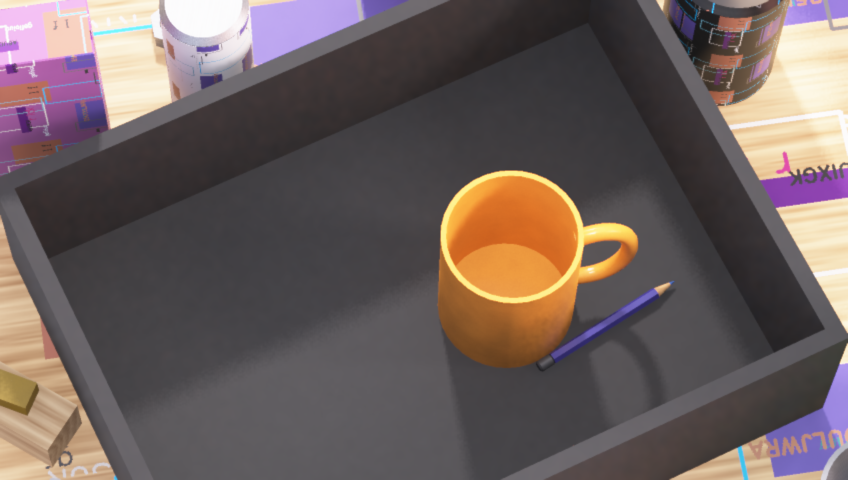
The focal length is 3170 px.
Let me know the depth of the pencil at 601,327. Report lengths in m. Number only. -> 1.92
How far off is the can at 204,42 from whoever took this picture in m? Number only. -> 1.85
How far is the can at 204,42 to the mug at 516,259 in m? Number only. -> 0.24
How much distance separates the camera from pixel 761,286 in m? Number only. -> 1.88
